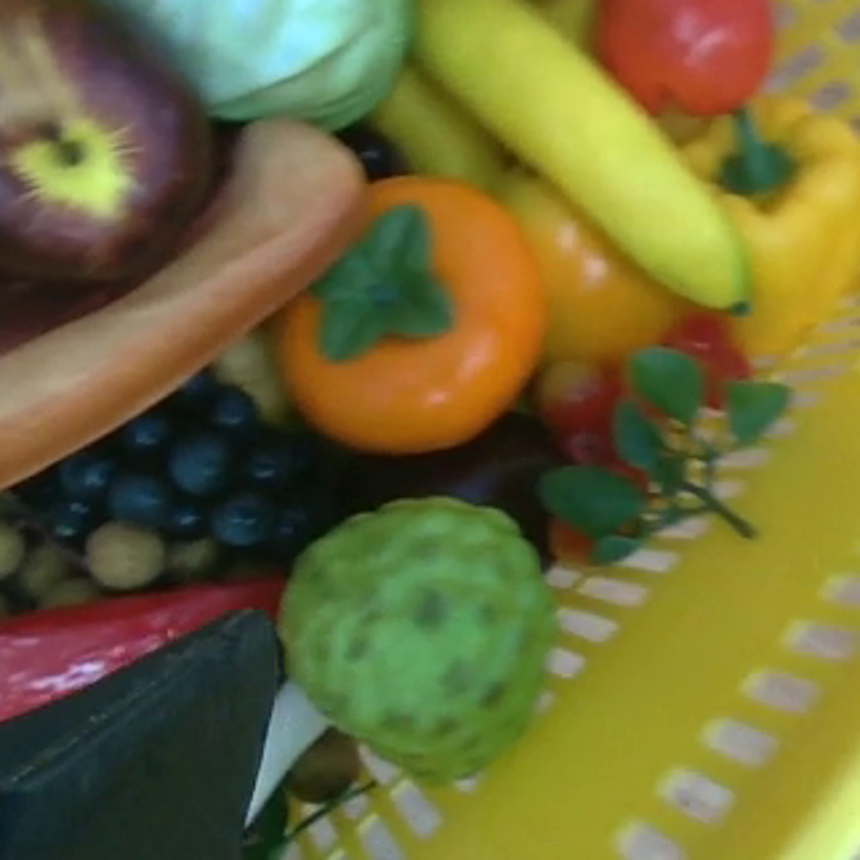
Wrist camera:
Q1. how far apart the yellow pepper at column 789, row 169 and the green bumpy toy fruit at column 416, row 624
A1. ~19.9 cm

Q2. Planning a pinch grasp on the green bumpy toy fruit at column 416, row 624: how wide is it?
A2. ~7.3 cm

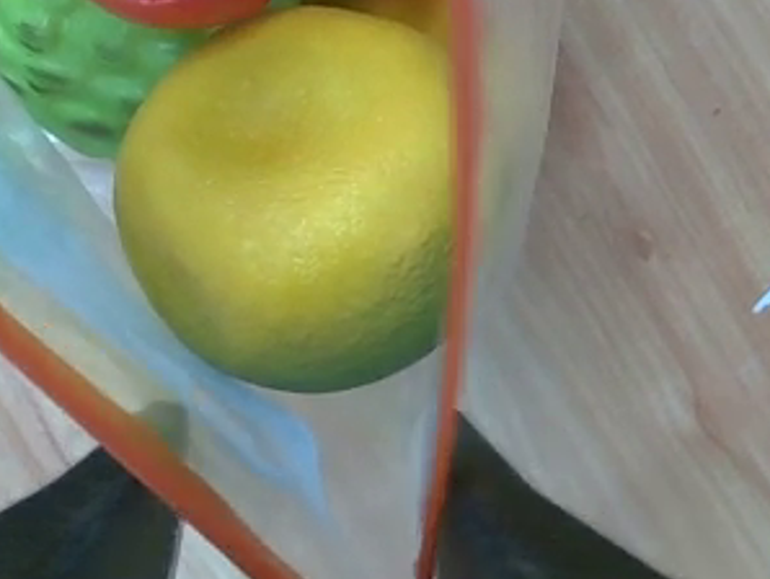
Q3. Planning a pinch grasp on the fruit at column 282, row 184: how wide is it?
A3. ~6.1 cm

